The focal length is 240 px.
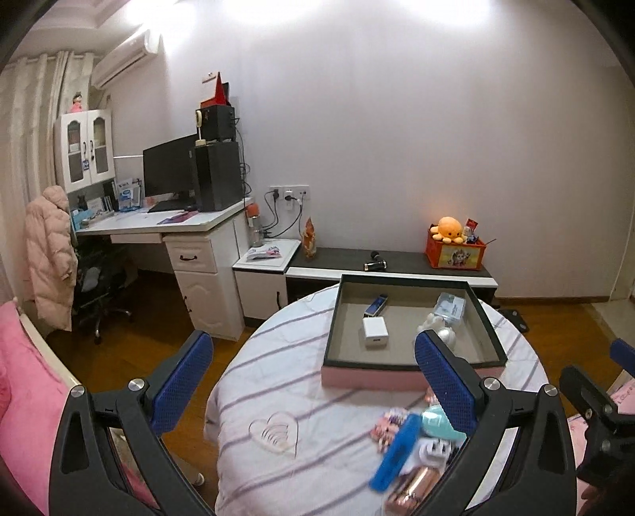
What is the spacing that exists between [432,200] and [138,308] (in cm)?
228.3

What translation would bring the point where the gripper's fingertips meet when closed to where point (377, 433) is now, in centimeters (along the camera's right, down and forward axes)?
(8.1, 17.6, 10.7)

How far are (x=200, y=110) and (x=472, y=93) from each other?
1568mm

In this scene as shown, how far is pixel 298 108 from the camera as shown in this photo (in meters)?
1.222

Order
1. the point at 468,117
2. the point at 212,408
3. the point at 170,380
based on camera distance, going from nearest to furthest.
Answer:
the point at 170,380
the point at 212,408
the point at 468,117

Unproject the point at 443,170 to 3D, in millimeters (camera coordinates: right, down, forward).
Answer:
(778, -533, 1218)

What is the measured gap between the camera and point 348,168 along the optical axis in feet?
4.358

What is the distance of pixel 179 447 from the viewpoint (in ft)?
2.306

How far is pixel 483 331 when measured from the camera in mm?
343

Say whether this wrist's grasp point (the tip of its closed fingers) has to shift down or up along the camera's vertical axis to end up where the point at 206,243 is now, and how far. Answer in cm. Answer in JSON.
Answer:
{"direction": "up", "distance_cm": 12.0}

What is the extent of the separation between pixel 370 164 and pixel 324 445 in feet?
4.438

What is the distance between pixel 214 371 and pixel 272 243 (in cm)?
83.6

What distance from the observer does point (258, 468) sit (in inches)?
8.08

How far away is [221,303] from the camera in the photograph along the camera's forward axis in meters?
1.234

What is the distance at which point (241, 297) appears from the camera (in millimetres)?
1378

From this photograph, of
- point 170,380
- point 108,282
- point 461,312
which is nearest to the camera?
point 170,380

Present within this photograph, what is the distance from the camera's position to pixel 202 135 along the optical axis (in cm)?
108.4

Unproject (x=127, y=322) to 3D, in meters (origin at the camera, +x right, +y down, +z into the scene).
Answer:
(-1.413, 0.473, 1.442)

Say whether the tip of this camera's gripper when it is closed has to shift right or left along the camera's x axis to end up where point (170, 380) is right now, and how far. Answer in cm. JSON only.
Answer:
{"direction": "left", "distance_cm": 4.9}

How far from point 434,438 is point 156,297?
6.977ft

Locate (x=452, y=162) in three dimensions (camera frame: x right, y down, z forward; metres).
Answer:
(0.828, -0.583, 1.184)

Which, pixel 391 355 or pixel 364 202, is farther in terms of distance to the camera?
pixel 364 202

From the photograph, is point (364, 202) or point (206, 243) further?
point (364, 202)

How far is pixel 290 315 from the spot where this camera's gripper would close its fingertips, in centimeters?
35.3

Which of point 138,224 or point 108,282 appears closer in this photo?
point 138,224

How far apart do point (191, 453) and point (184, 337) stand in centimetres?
80.1

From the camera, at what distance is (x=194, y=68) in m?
1.162
